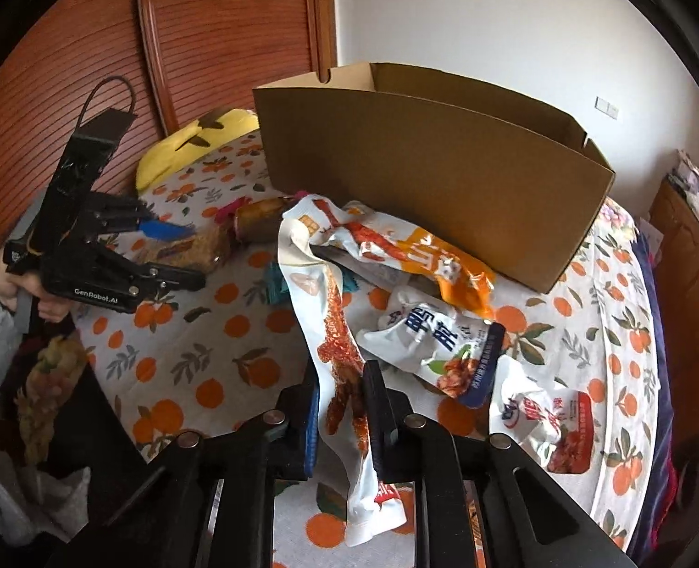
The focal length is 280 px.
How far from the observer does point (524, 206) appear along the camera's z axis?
163 mm

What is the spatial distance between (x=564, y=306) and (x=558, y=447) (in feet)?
0.414

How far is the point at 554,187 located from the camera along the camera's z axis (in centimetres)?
14.0

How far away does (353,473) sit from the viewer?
9.9cm

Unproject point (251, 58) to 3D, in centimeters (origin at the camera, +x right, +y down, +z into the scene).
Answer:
(-32.7, -77.4, 68.9)

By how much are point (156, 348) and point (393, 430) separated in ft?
0.616

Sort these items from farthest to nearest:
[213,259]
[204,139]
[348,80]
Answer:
[204,139] → [348,80] → [213,259]

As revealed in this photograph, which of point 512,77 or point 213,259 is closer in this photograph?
point 213,259

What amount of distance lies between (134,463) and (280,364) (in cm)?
12.7

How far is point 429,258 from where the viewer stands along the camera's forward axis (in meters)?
0.196

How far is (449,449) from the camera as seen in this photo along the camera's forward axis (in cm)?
6.1

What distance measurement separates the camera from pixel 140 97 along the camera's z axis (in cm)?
48.7

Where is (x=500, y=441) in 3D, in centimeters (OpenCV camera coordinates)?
(4.3, 4.4, 6.2)

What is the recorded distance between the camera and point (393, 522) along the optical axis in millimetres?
93

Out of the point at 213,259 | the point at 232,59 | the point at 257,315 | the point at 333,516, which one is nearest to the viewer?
the point at 333,516

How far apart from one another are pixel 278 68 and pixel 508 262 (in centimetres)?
107.4

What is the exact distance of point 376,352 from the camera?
6.39 inches

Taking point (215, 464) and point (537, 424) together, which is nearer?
point (215, 464)

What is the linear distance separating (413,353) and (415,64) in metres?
2.097

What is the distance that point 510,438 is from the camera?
6.2cm

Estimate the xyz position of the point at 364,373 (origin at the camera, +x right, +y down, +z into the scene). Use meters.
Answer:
(0.006, 0.035, 0.108)

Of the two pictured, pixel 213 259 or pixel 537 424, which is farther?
pixel 213 259

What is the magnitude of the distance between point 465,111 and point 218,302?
221 millimetres
